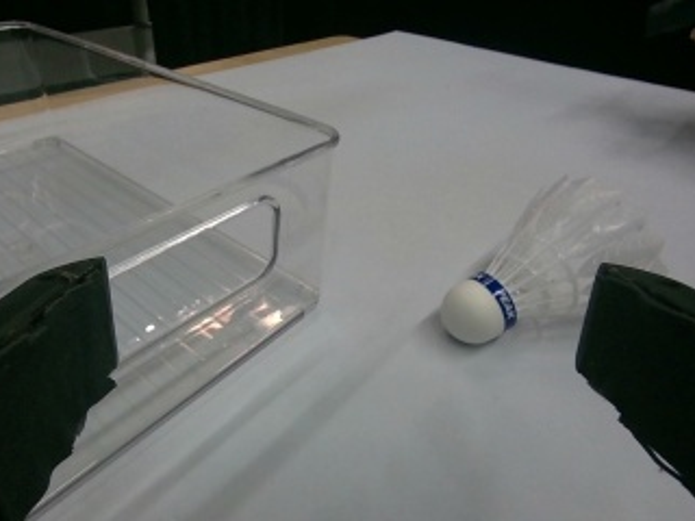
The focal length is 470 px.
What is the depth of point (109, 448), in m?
0.150
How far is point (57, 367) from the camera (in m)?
0.072
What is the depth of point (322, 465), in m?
0.151
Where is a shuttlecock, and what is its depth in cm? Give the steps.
Pixel: (578, 231)
Opposite edges: (441, 314), (637, 211)
Apparent span = sqrt((637 - 441)**2 + (314 - 211)**2) = 221 px
Actual span ~ 8.3 cm
Distance = focal length * actual span / apparent span = 470 * 8.3 / 221 = 17.7 cm
